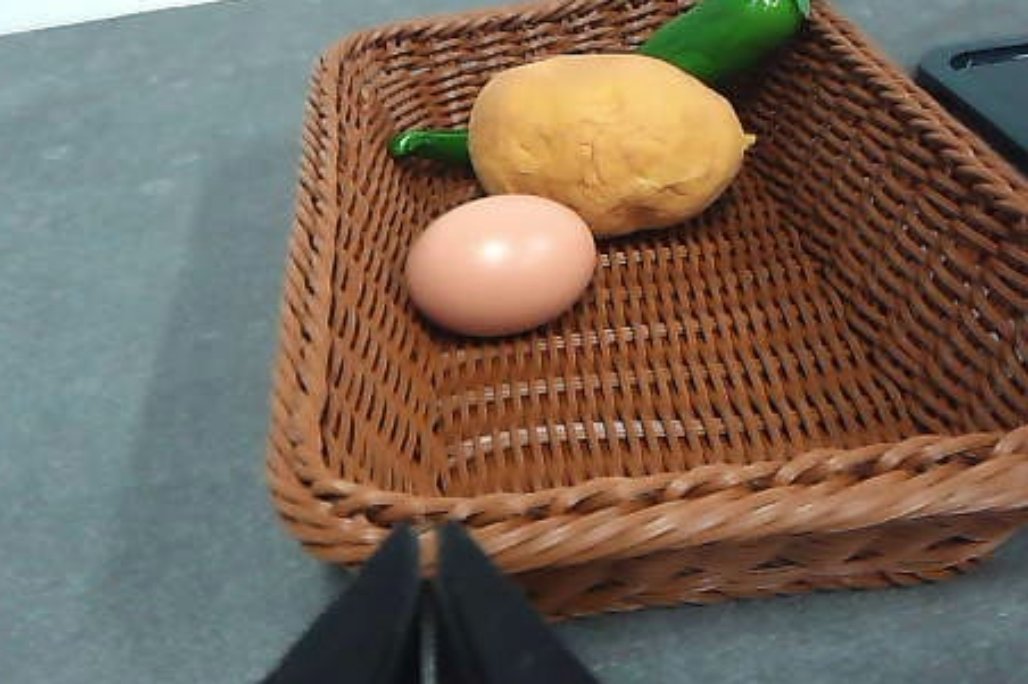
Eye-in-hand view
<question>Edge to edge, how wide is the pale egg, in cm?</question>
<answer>5.9</answer>
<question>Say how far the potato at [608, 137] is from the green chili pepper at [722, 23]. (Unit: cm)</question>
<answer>8.5</answer>
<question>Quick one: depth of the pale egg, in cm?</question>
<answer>31.0</answer>
